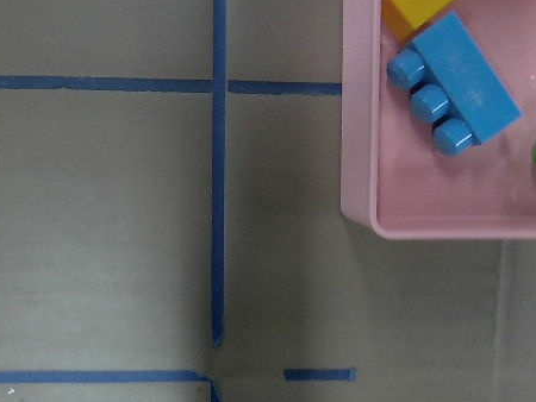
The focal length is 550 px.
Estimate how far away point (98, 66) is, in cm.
43.2
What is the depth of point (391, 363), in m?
0.468
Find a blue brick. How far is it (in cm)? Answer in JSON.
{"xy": [443, 57], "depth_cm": 40.7}
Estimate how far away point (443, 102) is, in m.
0.413
